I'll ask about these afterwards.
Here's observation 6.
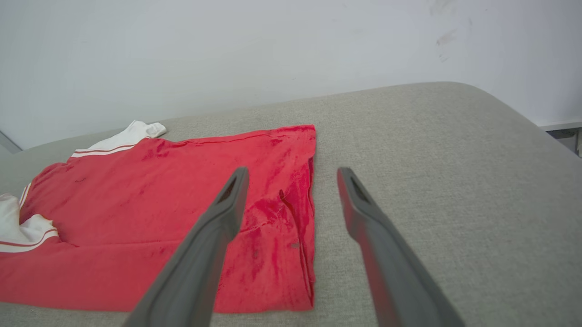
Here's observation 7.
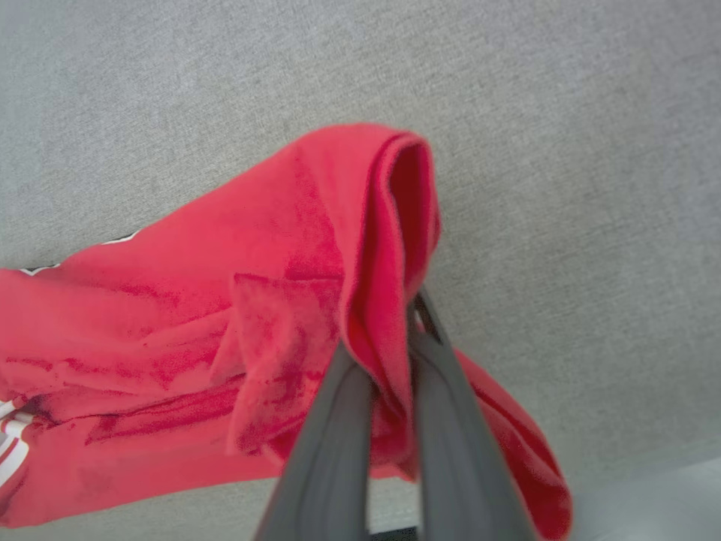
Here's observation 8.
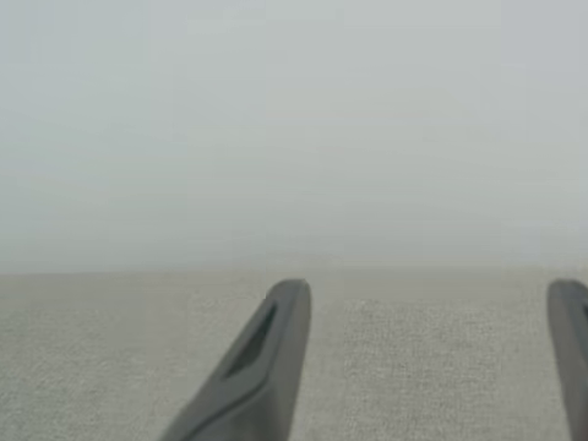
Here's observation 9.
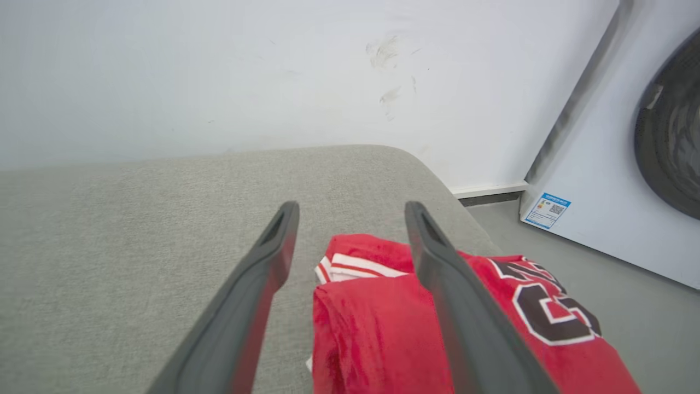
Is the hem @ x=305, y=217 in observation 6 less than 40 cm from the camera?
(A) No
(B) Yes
(B)
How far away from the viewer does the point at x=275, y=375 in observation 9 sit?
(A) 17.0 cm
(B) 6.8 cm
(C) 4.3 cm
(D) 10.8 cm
(A)
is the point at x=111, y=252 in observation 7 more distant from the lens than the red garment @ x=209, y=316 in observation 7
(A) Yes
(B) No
(A)
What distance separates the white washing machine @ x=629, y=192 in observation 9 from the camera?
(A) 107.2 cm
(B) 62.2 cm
(B)
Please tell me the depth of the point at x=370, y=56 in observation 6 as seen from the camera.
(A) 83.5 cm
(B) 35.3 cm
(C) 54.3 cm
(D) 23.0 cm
(C)
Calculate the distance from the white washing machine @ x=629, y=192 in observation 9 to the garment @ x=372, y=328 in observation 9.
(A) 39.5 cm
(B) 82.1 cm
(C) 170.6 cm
(B)
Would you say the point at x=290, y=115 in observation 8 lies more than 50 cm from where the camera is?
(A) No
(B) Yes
(B)
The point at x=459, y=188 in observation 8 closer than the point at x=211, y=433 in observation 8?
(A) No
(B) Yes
(A)
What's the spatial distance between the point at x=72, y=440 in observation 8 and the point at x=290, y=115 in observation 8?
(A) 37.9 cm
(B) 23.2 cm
(A)
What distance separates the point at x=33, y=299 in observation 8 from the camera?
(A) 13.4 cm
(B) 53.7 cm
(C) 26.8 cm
(B)
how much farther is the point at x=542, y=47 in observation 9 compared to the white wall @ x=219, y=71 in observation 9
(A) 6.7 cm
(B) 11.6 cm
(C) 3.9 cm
(B)
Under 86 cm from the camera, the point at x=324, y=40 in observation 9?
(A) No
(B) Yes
(B)
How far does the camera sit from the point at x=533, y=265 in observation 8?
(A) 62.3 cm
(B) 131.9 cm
(A)
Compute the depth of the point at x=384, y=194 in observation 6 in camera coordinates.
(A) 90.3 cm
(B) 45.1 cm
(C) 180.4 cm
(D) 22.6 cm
(D)
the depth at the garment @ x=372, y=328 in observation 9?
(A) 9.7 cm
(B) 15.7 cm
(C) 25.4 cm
(B)
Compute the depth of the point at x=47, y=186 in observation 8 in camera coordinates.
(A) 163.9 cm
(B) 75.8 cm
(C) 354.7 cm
(B)
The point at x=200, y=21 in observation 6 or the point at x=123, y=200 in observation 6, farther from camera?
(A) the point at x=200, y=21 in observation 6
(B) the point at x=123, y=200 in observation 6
(A)
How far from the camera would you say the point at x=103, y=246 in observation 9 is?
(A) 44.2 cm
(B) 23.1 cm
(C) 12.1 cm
(B)
